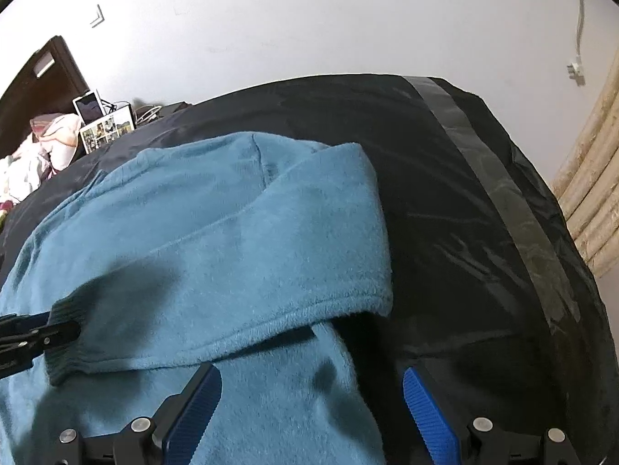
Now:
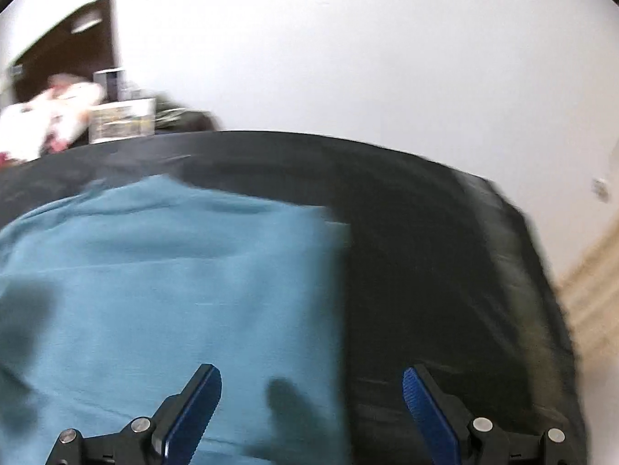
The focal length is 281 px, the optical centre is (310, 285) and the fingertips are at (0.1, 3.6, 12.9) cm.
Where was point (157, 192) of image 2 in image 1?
[148, 158]
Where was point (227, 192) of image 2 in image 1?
[201, 140]
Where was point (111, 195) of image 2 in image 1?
[112, 175]
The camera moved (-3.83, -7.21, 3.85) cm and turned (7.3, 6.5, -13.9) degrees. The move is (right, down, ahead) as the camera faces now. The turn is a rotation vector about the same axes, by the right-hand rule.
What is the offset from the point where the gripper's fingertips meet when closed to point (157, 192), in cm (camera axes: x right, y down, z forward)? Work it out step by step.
Same point in image 1: (148, 158)
Lens distortion: too large to triangulate
Estimated depth: about 22.6 cm
Right of the camera: about -14.4 cm
Down from the camera: about -8.8 cm
From the fingertips = (right, down, depth) - fingertips = (-14.4, -8.8, 22.6) - (0.1, 3.6, 12.9) = (-14.5, -12.4, 9.7) cm
If I closed now, would that point be between the fingertips? no
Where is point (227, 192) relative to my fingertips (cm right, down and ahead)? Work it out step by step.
Same point in image 1: (201, 140)
Lens distortion: too large to triangulate
Estimated depth: about 25.4 cm
Right of the camera: about -8.0 cm
Down from the camera: about -9.0 cm
From the fingertips = (right, down, depth) - fingertips = (-8.0, -9.0, 25.4) - (0.1, 3.6, 12.9) = (-8.1, -12.6, 12.5) cm
If I closed now, would that point be between the fingertips? no
